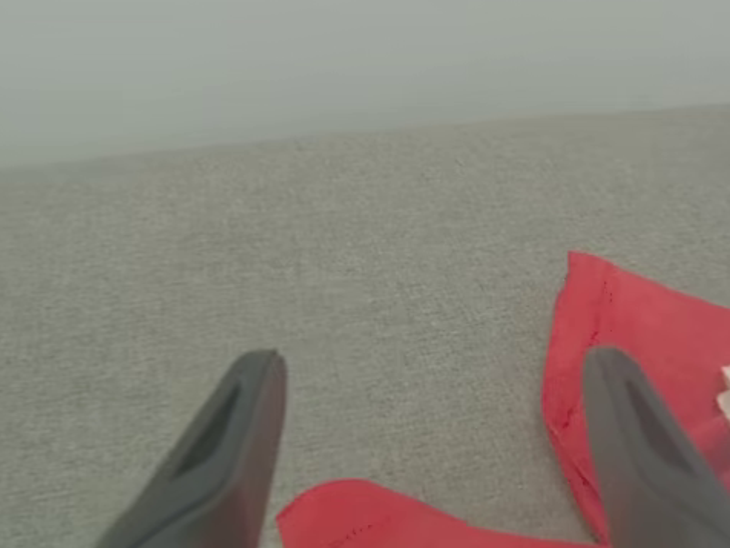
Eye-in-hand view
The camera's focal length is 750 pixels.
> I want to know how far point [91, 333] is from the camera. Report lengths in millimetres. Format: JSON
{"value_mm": 297}
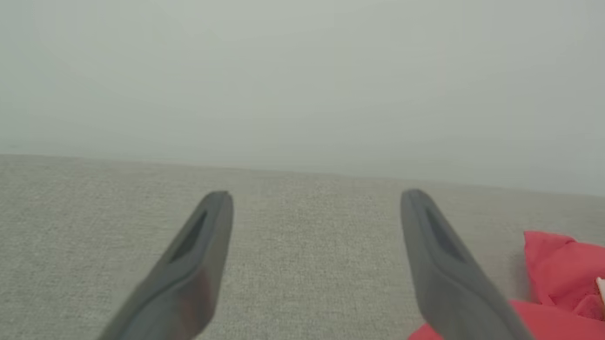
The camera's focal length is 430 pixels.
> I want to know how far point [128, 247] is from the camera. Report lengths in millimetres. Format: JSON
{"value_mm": 295}
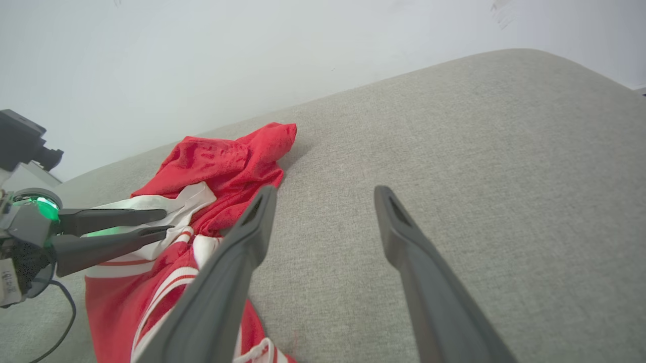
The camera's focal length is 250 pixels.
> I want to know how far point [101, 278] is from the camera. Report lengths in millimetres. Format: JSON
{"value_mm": 207}
